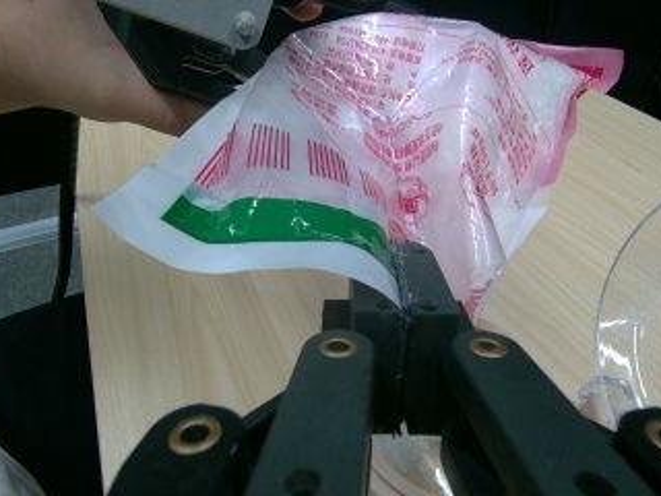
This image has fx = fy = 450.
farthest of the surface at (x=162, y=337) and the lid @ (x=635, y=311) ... the surface at (x=162, y=337)
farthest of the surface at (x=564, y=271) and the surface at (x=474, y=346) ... the surface at (x=564, y=271)
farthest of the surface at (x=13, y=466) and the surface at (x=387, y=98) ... the surface at (x=13, y=466)
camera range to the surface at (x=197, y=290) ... 30.8 centimetres
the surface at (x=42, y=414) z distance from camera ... 34.5 centimetres
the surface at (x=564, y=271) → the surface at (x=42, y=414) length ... 40.4 centimetres
